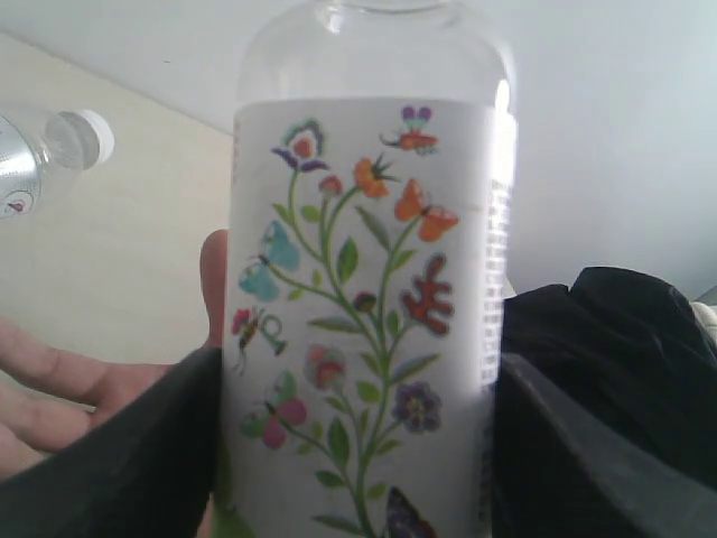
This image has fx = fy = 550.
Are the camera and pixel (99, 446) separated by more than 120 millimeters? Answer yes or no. No.
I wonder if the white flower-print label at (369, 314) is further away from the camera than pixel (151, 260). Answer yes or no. No.
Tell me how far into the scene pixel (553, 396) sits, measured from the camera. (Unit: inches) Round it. 4 inches.
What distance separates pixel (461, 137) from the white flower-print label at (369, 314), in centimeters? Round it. 3 centimeters.
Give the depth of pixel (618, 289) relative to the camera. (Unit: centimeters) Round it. 50 centimeters.
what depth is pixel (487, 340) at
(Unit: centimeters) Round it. 10 centimeters.
